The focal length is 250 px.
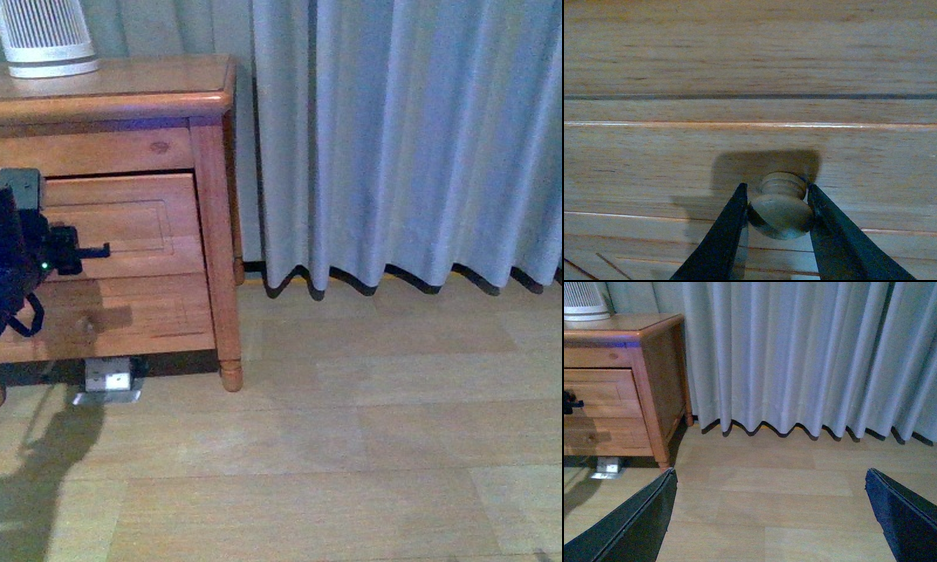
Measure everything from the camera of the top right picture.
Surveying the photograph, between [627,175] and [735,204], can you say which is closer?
[735,204]

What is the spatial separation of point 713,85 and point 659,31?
0.065 feet

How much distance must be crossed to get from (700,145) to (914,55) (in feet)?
0.234

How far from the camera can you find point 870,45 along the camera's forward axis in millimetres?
61

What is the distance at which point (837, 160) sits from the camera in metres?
0.090

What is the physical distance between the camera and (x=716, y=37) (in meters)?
0.064

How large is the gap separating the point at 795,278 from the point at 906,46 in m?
0.176

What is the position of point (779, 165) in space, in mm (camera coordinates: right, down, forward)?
(11, 10, 95)

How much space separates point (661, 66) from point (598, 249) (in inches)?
6.93

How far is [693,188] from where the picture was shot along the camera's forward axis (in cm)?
11.2

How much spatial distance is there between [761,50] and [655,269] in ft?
0.675

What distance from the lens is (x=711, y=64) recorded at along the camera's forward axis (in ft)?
0.228

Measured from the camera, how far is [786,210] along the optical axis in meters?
0.085

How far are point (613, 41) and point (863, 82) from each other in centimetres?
7.0

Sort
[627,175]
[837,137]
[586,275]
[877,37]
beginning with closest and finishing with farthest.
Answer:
[877,37], [837,137], [627,175], [586,275]

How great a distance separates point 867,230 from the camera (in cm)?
12.4

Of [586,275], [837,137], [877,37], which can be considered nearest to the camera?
[877,37]

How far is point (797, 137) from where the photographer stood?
8.4 centimetres

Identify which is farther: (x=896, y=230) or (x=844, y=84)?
(x=896, y=230)

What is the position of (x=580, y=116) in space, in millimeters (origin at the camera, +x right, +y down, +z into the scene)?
(-60, -8, 88)

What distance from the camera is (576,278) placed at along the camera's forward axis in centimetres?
23.8

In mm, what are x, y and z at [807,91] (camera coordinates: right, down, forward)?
(17, -14, 72)

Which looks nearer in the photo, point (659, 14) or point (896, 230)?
point (659, 14)
